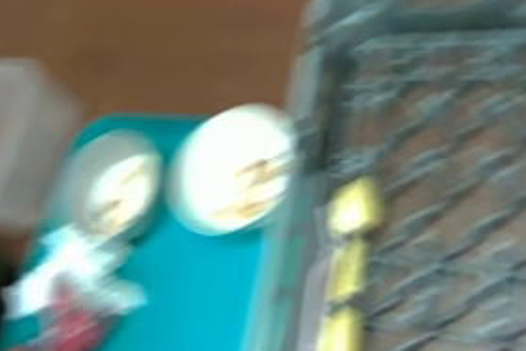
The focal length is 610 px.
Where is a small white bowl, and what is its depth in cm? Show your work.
Location: (246, 136)
Endpoints: (231, 110), (231, 231)
Apparent span = 231 − 110 = 121 px
True span ≈ 11.7 cm
Depth = focal length × true span / apparent span = 610 × 11.7 / 121 = 59.0 cm
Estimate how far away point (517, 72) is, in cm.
52.1
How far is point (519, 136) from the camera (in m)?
0.50
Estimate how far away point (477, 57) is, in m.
0.54
